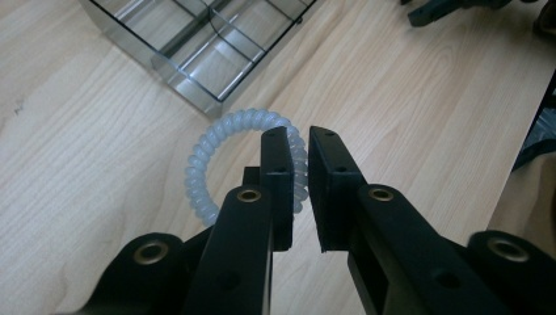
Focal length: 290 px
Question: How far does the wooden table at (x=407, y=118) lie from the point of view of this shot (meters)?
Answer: 0.263 m

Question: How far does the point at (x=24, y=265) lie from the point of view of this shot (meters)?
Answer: 0.177 m

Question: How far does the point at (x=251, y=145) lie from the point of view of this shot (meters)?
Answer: 0.225 m

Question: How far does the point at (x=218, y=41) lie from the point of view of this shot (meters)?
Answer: 0.235 m

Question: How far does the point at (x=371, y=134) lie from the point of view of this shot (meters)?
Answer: 0.251 m

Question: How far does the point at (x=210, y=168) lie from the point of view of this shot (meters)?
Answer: 0.214 m

